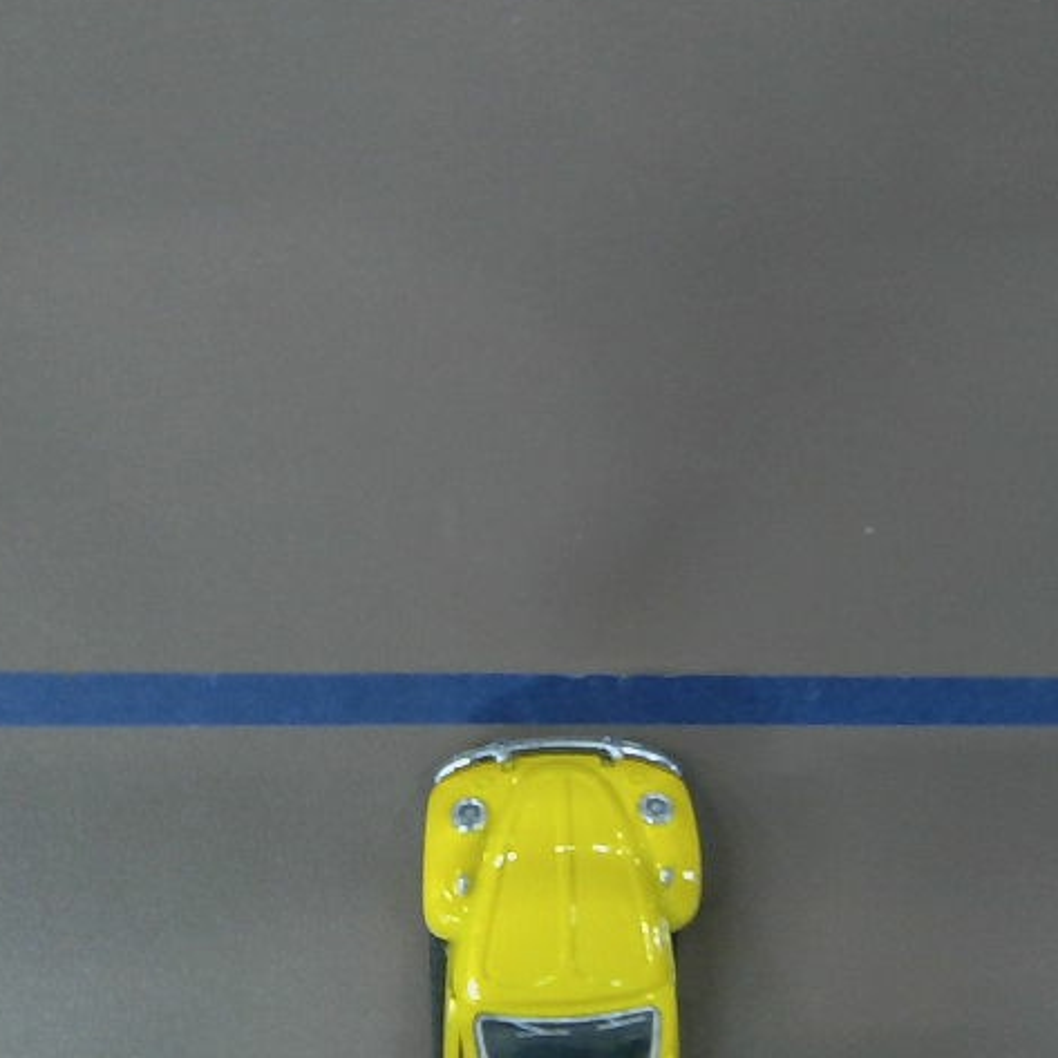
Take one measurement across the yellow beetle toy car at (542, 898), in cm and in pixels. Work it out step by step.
True size ≈ 4.7 cm
Edge pixels: (423, 898), (698, 898)
Apparent size = 698 - 423 = 275 px
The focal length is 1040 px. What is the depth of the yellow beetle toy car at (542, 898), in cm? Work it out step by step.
Depth = focal length · true size / apparent size = 1040 · 4.7 / 275 = 17.8 cm
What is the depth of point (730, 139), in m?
0.170
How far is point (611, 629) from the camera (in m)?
0.189
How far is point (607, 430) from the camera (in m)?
0.181
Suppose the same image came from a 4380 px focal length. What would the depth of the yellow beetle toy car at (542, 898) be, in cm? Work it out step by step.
Depth = focal length · true size / apparent size = 4380 · 4.7 / 275 = 74.9 cm
